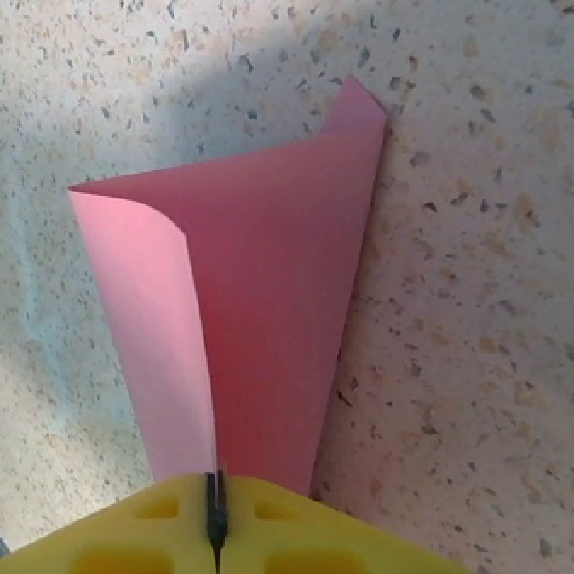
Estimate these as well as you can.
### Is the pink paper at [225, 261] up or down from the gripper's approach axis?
In the gripper's own frame, the vertical direction toward the pink paper at [225, 261] is up.

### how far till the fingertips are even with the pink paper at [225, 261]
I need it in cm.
Ignoring sideways offset, the pink paper at [225, 261] is ahead of the fingertips along the gripper's axis by 2.8 cm.

